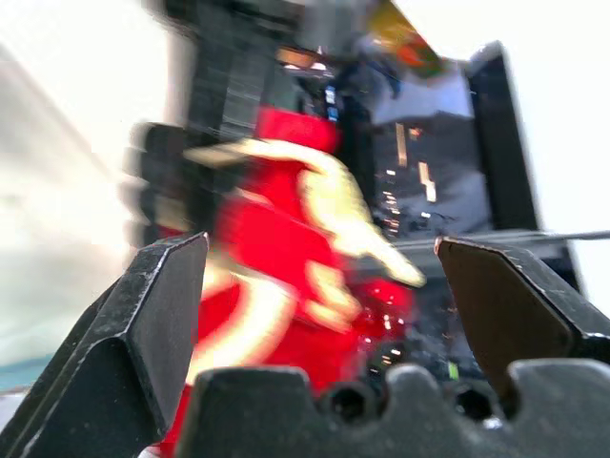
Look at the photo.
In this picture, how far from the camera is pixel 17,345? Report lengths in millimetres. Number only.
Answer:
248
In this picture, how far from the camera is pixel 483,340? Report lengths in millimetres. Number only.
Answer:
83
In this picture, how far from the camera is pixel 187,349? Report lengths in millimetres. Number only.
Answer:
82
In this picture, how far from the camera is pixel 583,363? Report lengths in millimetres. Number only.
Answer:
51
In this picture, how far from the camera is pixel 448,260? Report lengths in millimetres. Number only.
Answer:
101
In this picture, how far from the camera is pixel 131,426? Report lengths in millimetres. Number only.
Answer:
63
